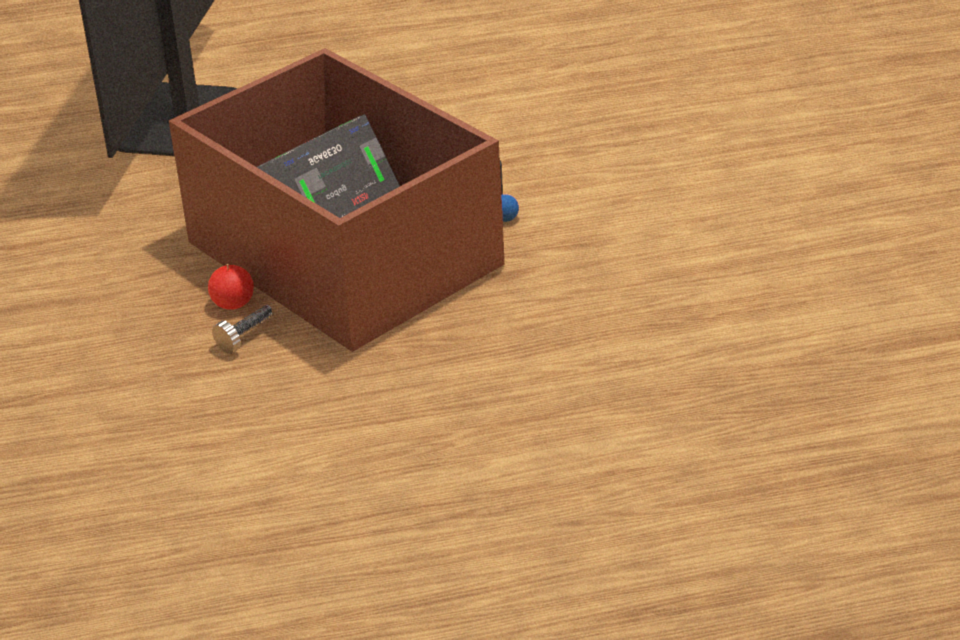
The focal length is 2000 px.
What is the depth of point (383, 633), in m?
2.414
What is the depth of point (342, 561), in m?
2.517
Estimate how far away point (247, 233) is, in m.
2.943
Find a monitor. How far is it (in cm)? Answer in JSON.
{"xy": [139, 66], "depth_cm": 318.7}
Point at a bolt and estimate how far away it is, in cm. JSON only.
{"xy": [233, 332], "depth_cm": 284.5}
